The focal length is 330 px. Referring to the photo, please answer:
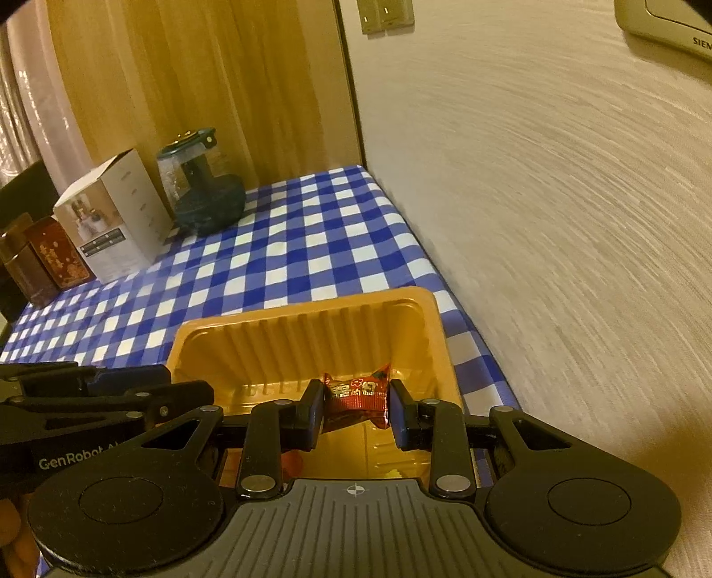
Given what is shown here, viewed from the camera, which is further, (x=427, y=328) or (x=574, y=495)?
(x=427, y=328)

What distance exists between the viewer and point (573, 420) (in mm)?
163

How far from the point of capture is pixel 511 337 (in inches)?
9.16

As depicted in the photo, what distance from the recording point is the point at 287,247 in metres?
0.440

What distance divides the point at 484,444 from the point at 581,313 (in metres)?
0.109

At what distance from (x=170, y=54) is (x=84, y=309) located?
467 mm

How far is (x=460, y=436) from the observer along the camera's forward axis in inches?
2.92

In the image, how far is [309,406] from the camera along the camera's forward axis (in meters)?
0.102

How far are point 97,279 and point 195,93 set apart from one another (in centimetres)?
39.6

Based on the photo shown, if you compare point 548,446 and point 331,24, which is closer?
point 548,446

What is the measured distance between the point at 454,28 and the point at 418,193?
21.2 centimetres

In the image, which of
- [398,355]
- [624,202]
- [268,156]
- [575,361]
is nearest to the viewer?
[624,202]

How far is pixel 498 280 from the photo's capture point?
23.5cm

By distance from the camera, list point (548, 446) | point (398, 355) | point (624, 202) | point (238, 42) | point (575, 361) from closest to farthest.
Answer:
point (548, 446) < point (624, 202) < point (575, 361) < point (398, 355) < point (238, 42)

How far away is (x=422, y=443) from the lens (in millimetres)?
93

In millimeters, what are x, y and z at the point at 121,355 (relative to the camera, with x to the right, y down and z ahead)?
(-301, 62, 351)

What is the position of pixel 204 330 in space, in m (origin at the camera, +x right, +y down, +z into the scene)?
(-0.127, 0.019, 0.260)

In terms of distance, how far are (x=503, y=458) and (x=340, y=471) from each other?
182mm

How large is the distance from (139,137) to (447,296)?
582 millimetres

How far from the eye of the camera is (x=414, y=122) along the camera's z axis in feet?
0.982

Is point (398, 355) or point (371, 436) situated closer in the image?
point (371, 436)

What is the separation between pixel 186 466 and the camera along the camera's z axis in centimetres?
5.7

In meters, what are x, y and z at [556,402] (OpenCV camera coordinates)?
(0.132, 0.062, 0.182)
